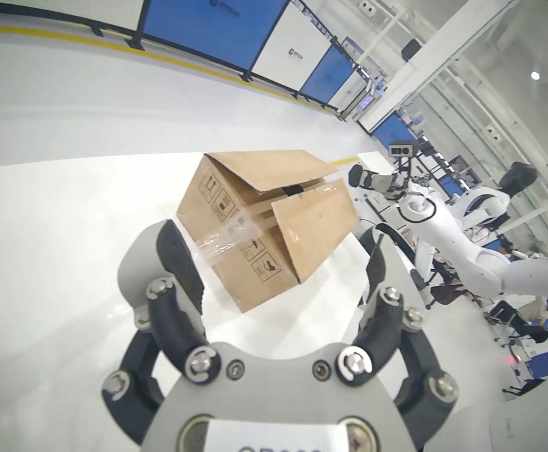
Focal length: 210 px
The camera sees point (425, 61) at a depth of 406 centimeters.
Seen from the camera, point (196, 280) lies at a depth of 11 centimeters.
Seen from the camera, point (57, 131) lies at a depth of 95 centimeters.
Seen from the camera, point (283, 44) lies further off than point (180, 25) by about 86 centimeters.
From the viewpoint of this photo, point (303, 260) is 29 centimeters away.
